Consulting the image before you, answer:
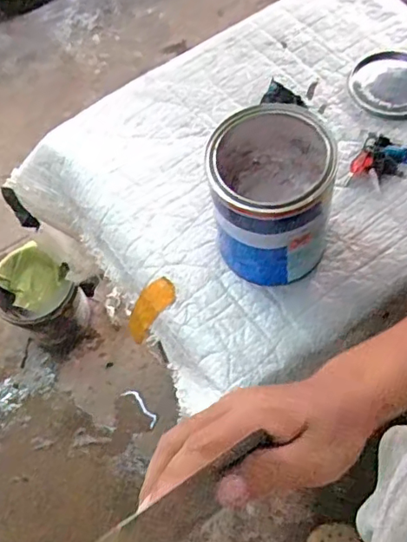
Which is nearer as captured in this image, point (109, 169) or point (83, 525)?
point (109, 169)

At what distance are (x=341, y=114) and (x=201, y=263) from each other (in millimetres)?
373

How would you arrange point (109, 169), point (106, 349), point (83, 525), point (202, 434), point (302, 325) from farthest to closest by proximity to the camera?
point (106, 349), point (83, 525), point (109, 169), point (302, 325), point (202, 434)

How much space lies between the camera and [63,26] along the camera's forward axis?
2439 mm

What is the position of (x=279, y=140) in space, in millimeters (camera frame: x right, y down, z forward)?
(106, -180, 785)

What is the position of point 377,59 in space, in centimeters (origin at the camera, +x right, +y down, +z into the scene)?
(31.0, -37.5, 102.2)

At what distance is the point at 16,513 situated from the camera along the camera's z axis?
4.752 ft

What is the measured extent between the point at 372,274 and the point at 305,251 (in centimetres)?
12.3

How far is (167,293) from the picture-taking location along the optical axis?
866mm

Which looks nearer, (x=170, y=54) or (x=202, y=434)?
(x=202, y=434)

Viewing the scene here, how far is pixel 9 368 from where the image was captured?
66.53 inches

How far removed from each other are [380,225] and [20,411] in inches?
43.61

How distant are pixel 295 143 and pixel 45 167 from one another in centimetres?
51.9

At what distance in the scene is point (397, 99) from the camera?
0.992m

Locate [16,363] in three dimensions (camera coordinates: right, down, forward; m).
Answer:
(-0.573, 0.286, 1.691)

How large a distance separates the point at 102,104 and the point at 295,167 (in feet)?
1.411

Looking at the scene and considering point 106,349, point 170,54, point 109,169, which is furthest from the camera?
point 170,54

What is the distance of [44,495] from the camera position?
1.458 meters

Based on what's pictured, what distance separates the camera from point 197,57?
42.64 inches

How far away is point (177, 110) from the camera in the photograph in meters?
1.023

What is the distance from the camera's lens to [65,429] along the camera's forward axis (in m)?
1.506

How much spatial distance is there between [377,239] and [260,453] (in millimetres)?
634

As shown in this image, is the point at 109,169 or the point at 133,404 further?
the point at 133,404
